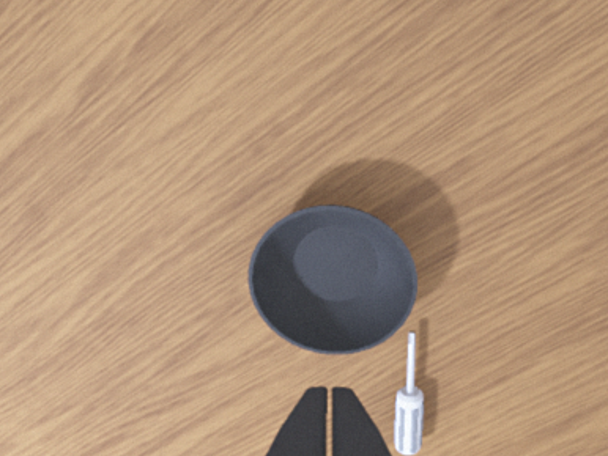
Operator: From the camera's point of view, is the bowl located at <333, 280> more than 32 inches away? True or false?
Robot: false
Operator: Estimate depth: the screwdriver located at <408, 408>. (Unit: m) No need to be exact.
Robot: Looks like 0.46 meters.
